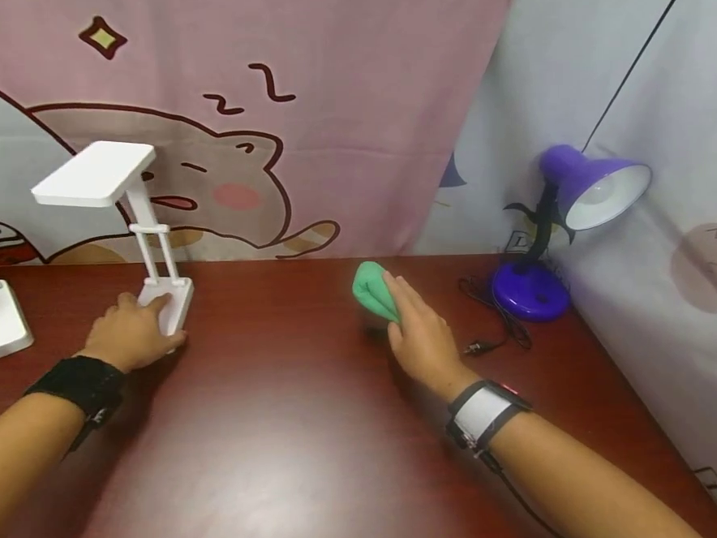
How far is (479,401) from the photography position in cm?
37.8

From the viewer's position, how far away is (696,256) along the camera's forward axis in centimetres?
41.6

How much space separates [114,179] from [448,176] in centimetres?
44.7

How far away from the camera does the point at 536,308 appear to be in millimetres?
646

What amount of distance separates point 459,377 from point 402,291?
0.425 feet

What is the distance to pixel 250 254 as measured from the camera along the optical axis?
67.4 centimetres

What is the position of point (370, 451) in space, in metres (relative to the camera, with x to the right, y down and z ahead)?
(0.015, 0.242, 0.444)

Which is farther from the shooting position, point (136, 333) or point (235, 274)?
point (235, 274)

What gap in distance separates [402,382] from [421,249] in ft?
1.01

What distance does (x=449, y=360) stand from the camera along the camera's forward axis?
41.6 cm

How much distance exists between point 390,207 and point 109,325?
0.44 metres

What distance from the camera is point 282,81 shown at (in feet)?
1.44

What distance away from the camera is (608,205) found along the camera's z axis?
1.625 feet

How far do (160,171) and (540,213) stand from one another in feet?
1.92

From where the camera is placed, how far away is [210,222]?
0.61 metres

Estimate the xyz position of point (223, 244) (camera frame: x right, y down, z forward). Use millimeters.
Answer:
(-237, -48, 664)

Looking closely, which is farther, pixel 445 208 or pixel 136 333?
pixel 445 208

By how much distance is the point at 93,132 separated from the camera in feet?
1.52

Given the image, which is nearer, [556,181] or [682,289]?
[682,289]

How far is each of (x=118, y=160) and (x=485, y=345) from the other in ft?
1.84

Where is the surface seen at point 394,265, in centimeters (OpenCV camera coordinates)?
(7.5, -0.8, 76.8)

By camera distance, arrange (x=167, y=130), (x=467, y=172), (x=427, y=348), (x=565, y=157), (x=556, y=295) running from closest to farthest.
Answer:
(x=427, y=348) → (x=167, y=130) → (x=565, y=157) → (x=467, y=172) → (x=556, y=295)

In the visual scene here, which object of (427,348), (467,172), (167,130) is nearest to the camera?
(427,348)
